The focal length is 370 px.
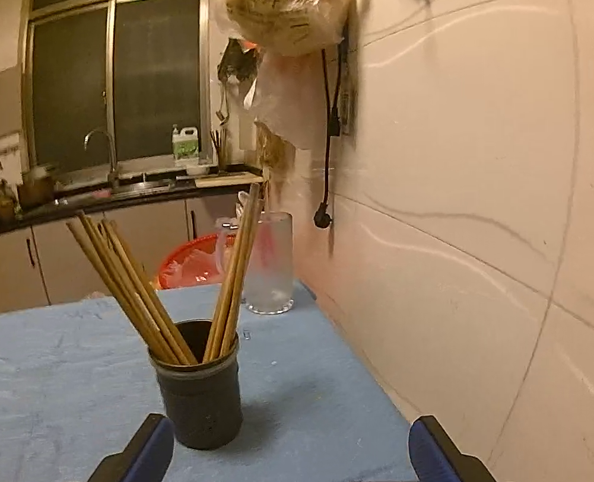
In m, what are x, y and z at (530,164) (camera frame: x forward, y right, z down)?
(0.290, 0.217, -0.084)

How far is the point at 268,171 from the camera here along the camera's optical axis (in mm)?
1447

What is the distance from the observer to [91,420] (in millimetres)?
315

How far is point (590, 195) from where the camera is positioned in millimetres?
227

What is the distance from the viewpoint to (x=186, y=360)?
1.028 ft

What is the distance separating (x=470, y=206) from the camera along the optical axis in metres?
0.38

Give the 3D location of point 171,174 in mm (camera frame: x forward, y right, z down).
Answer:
(1916, -677, -387)

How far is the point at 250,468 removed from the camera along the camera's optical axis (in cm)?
27.3

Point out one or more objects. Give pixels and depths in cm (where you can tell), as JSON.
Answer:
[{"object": "clear jug", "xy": [270, 269]}, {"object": "blue cloth", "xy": [44, 388], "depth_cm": 35.7}, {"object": "dark round utensil holder", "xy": [200, 385], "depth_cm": 27.3}]

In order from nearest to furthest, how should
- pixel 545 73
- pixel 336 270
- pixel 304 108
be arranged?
pixel 545 73, pixel 304 108, pixel 336 270

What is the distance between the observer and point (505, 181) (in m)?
0.33

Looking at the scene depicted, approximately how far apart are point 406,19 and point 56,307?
765mm

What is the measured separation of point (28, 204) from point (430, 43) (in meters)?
1.98

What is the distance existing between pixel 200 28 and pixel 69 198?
1237 mm

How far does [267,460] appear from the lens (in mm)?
282

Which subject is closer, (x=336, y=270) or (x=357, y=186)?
(x=357, y=186)

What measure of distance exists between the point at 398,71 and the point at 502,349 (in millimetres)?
405

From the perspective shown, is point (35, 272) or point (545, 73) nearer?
point (545, 73)
